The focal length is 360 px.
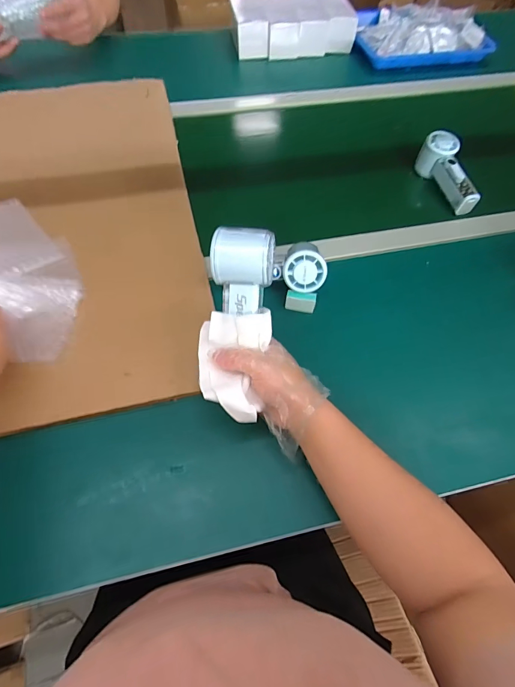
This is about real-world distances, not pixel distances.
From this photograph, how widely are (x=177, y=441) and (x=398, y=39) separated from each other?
1012 mm

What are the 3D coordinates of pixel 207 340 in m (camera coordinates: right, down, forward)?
(-0.054, -0.003, 0.395)

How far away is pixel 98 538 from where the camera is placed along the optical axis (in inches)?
14.77

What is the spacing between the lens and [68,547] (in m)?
0.370

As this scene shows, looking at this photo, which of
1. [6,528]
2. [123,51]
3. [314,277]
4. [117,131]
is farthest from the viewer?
[123,51]

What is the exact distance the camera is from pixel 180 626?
245 mm

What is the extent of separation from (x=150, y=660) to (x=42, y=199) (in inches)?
25.93

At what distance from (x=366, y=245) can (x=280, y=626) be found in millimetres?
765

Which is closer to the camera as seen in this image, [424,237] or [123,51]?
[424,237]

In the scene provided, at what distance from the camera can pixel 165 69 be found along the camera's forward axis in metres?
0.945

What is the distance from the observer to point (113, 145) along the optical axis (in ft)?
2.249

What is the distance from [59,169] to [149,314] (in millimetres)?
394

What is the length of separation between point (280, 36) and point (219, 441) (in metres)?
0.938

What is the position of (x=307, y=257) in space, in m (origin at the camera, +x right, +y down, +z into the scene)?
(0.065, -0.112, 0.474)

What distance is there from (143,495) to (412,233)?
0.693m

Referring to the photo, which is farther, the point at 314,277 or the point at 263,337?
the point at 314,277

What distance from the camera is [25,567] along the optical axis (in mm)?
356

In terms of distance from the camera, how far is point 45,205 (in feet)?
1.981

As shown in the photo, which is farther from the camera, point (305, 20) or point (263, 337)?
point (305, 20)

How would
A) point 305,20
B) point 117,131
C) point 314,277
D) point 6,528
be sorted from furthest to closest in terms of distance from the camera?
point 305,20 → point 117,131 → point 314,277 → point 6,528

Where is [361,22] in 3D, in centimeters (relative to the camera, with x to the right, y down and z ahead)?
(28.2, -87.3, 98.9)

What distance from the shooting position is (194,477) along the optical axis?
0.406 metres

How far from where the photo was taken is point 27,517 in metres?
0.378
